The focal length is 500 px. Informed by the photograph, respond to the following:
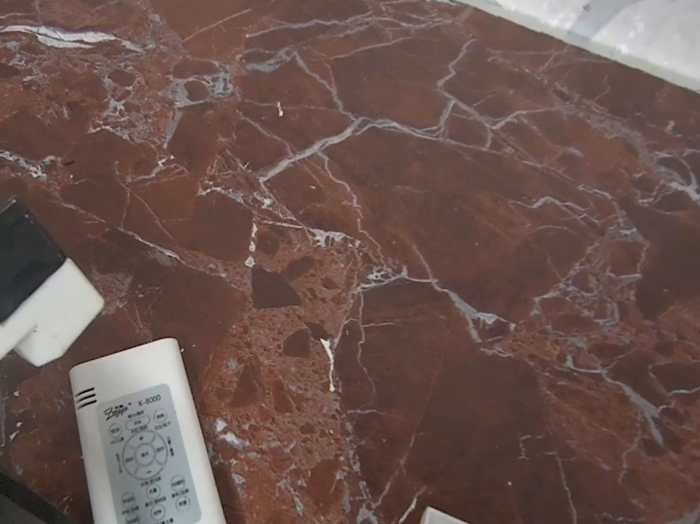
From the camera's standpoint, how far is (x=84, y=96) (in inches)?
12.62

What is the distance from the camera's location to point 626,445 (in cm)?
27.1

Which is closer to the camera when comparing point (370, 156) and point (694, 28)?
point (370, 156)

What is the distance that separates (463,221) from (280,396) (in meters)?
0.15

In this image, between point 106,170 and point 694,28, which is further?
point 694,28

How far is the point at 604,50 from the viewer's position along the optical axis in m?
0.44

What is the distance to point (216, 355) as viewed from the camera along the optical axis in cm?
24.8

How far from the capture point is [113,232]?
0.895 feet

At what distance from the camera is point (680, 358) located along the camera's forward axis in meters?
0.30

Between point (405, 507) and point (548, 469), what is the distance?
0.229ft

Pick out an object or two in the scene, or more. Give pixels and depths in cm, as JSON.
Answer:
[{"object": "white remote", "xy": [148, 469], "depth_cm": 19.8}]

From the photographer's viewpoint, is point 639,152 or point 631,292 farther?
point 639,152

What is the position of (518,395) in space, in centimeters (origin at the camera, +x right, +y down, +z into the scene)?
(7.8, 6.3, 27.2)

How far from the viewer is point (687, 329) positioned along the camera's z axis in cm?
31.0

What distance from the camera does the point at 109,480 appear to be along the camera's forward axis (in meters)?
0.19

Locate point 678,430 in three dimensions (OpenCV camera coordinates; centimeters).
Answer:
(14.8, 7.7, 28.0)

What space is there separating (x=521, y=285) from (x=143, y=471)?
219mm

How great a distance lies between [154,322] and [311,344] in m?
0.08
